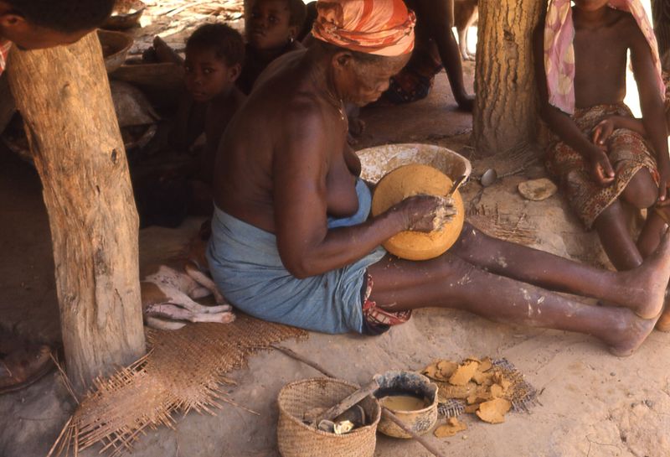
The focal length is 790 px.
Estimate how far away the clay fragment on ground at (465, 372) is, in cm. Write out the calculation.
Opposite edges: (473, 359), (455, 385)
Actual span ≈ 11.7 cm
Apparent span = sqrt((473 - 455)^2 + (385 - 359)^2) = 32 px
Distance from the camera = focal length * actual span / apparent span = 790 * 11.7 / 32 = 288.8 cm
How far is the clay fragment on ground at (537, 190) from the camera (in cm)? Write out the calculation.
Opposite edges: (518, 193), (557, 187)
Actual span ≈ 19.3 cm
Apparent span = sqrt((557 - 518)^2 + (193 - 187)^2) = 39 px
Distance from the camera = focal length * actual span / apparent span = 790 * 19.3 / 39 = 390.9 cm
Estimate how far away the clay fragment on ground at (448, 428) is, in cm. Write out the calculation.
Opposite edges: (434, 435), (463, 421)
Actual span ≈ 11.4 cm
Apparent span = sqrt((463 - 434)^2 + (435 - 421)^2) = 32 px
Distance from the camera = focal length * actual span / apparent span = 790 * 11.4 / 32 = 281.4 cm
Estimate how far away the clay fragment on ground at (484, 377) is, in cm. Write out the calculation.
Opposite edges: (472, 378), (493, 377)
Actual span ≈ 7.7 cm
Apparent span = sqrt((493 - 472)^2 + (378 - 377)^2) = 21 px
Distance from the camera = focal length * actual span / apparent span = 790 * 7.7 / 21 = 289.7 cm
